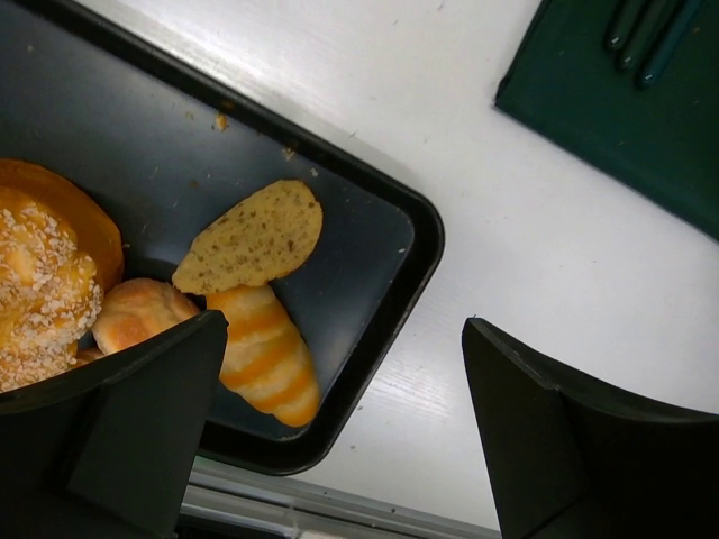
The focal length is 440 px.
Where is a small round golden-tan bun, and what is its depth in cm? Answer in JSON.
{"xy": [140, 308], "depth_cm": 26.0}
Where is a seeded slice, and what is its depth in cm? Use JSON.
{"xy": [265, 236], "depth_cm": 27.2}
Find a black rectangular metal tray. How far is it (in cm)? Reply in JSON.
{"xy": [101, 107], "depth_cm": 25.8}
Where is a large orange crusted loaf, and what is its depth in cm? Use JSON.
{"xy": [267, 367], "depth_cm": 29.2}
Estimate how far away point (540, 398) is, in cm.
9.0
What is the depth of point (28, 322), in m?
0.214
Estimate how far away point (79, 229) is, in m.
0.228
